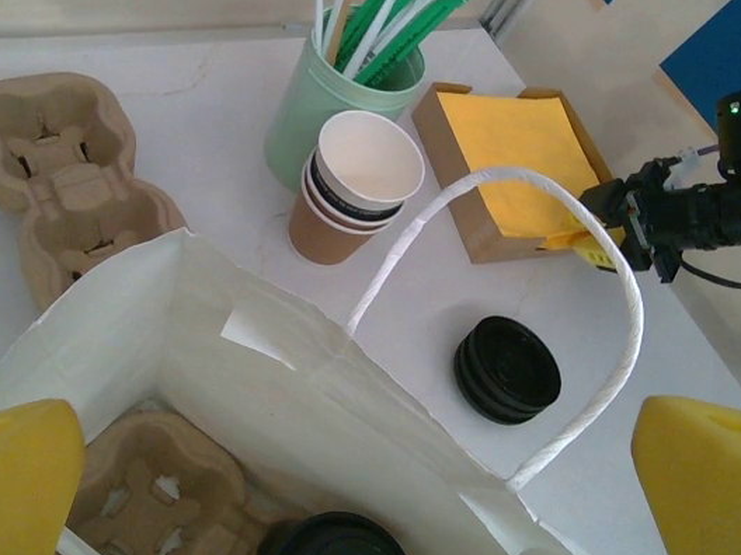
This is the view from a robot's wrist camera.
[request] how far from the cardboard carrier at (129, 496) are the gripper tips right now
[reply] Around 0.339 metres, I'd say.
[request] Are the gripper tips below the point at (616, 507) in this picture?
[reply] No.
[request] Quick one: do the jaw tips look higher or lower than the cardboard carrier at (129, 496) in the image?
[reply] In the image, the jaw tips appear higher than the cardboard carrier at (129, 496).
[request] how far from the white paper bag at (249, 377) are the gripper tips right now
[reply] Around 0.183 metres, I'd say.
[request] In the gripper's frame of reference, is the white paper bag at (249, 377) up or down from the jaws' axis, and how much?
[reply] It's 0.111 metres down.
